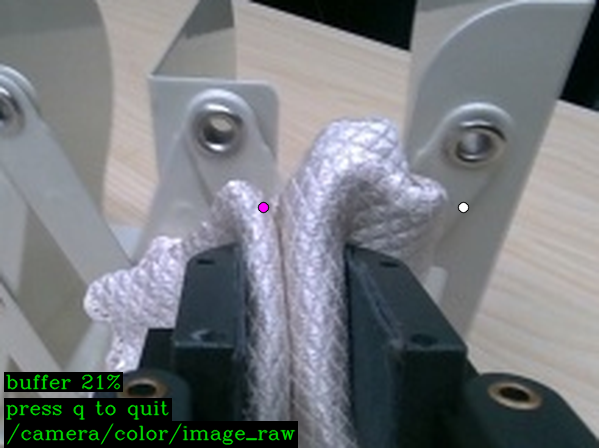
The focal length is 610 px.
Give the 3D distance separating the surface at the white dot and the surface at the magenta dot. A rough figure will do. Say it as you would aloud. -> four centimetres
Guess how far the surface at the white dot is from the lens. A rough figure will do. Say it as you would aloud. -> ten centimetres
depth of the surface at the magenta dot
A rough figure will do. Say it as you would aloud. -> nine centimetres
